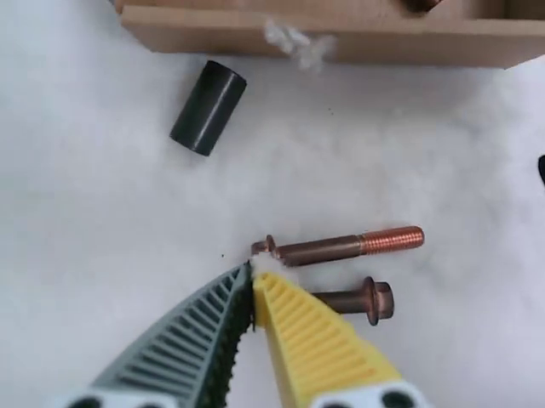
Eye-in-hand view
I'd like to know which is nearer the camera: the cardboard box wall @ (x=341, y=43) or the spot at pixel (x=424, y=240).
The cardboard box wall @ (x=341, y=43)
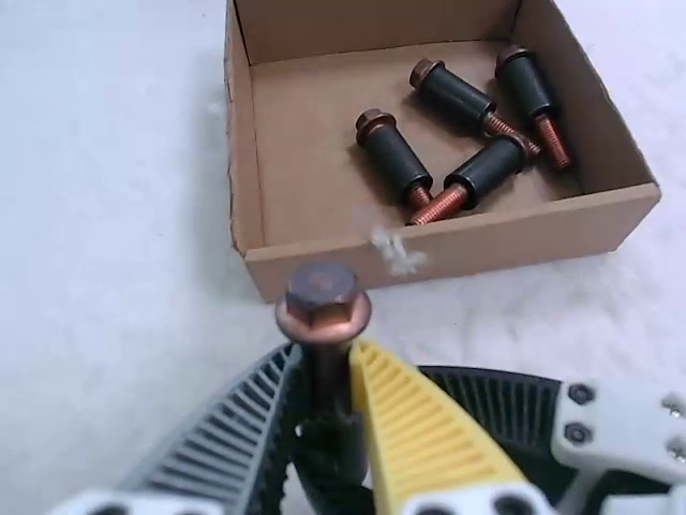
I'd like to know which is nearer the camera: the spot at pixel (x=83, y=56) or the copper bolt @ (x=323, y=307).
The copper bolt @ (x=323, y=307)
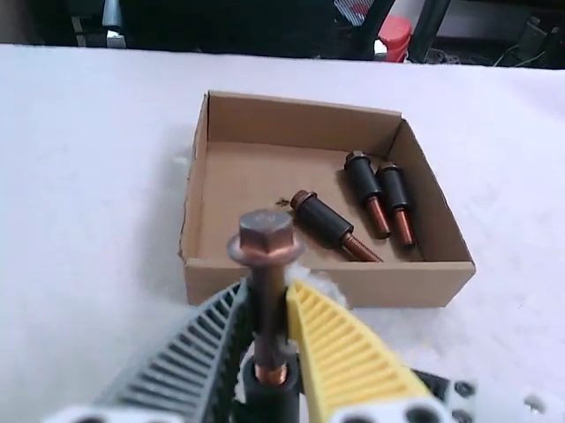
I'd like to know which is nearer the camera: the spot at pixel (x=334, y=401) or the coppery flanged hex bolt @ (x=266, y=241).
The spot at pixel (x=334, y=401)
